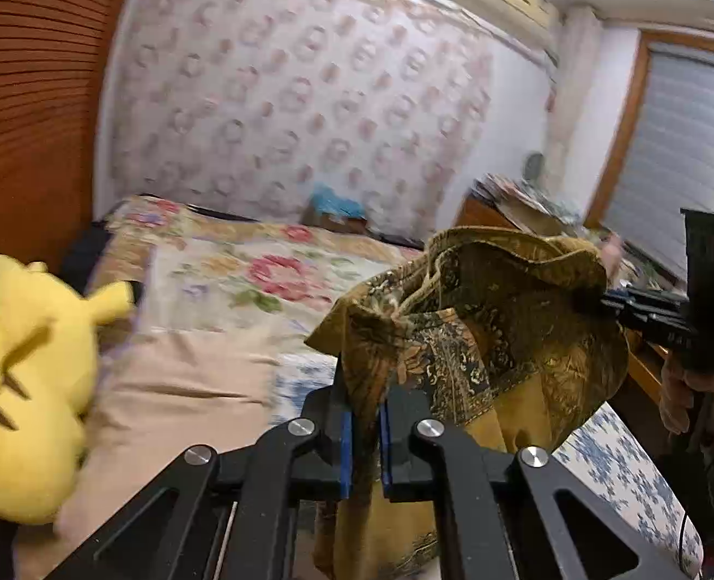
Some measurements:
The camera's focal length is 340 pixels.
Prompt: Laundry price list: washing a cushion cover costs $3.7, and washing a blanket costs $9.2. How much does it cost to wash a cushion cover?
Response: Washing a cushion cover costs $3.7.

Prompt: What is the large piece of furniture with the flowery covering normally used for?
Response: Sleeping or resting

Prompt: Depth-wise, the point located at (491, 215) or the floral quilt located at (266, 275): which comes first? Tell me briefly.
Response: It's the floral quilt.

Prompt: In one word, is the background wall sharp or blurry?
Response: Blurry

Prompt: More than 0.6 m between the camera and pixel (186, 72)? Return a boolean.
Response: true

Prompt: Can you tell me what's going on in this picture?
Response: Two black grippers hold up a patterned brown and mustard cloth over a bed with floral covers, with a yellow plush toy on the left.

